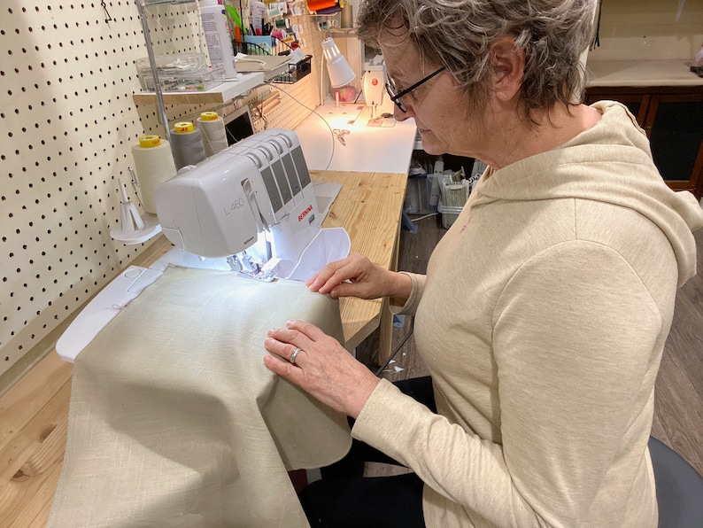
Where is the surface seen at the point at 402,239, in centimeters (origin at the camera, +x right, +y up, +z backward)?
(35, 17, -321)

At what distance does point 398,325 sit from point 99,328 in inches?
69.6

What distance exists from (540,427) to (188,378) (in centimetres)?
51

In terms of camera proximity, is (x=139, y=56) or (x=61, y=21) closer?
(x=61, y=21)

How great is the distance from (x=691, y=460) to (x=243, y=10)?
2353 mm

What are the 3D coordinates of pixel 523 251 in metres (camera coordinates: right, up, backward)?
(0.23, 0.02, -0.64)

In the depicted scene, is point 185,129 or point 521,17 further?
point 185,129

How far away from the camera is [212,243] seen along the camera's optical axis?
2.87 ft

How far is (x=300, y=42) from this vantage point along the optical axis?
238 centimetres

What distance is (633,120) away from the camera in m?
0.74

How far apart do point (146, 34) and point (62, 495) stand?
92cm

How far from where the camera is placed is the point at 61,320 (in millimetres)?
1029

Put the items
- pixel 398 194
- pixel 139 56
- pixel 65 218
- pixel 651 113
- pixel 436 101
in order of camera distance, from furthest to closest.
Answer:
pixel 651 113
pixel 398 194
pixel 139 56
pixel 65 218
pixel 436 101

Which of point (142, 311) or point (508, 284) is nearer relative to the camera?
point (508, 284)

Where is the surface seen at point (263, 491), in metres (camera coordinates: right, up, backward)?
(-0.14, -0.35, -0.73)

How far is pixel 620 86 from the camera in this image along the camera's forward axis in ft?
10.0

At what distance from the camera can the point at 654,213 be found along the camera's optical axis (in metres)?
0.62

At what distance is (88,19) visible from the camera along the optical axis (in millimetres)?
1054

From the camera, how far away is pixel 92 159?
109cm

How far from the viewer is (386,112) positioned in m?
2.65

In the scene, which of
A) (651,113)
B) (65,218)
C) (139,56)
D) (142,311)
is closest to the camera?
(142,311)

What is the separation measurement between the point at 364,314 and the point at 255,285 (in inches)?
10.5

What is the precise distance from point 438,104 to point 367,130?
1769mm
